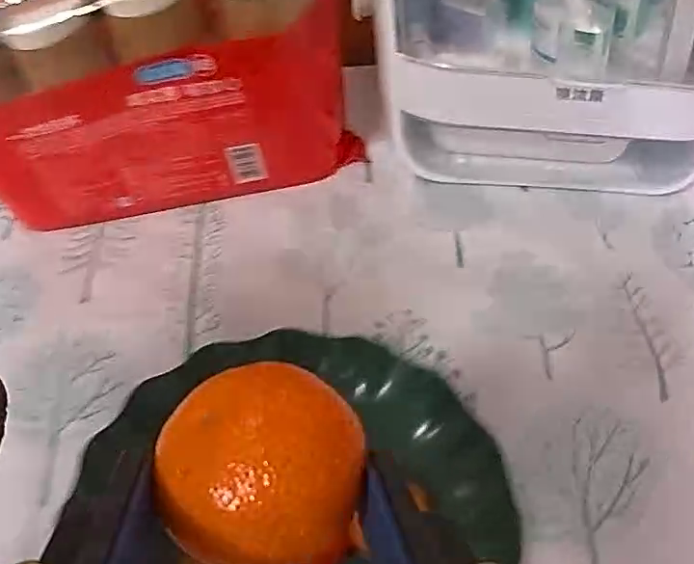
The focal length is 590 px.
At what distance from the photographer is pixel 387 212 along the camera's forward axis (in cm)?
42.4

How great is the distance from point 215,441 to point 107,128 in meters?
0.317

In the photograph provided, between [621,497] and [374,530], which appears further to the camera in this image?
[621,497]

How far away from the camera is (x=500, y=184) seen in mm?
432

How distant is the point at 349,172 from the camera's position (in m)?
0.453

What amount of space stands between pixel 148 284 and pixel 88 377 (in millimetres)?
80

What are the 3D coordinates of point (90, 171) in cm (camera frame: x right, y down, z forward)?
(-18.3, -8.2, 39.1)

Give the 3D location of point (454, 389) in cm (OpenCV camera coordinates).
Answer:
(6.4, 6.1, 33.6)

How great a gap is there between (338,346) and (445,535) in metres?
0.242

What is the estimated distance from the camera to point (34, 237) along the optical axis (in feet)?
1.455

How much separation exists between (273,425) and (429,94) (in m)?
0.296

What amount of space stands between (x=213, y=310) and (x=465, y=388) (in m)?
0.170

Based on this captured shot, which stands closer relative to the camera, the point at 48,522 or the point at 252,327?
the point at 48,522

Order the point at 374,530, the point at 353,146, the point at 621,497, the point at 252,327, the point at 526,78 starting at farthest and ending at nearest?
the point at 353,146 → the point at 252,327 → the point at 526,78 → the point at 621,497 → the point at 374,530

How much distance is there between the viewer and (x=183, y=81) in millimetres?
341

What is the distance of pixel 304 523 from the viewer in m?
0.098

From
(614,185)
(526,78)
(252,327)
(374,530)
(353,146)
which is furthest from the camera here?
(353,146)

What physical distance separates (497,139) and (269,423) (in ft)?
1.140

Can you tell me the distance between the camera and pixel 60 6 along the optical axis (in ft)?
0.973

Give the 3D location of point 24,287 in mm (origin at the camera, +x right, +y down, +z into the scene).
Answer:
(-250, 3, 411)

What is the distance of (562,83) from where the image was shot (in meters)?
0.329

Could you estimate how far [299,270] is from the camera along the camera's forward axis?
398mm
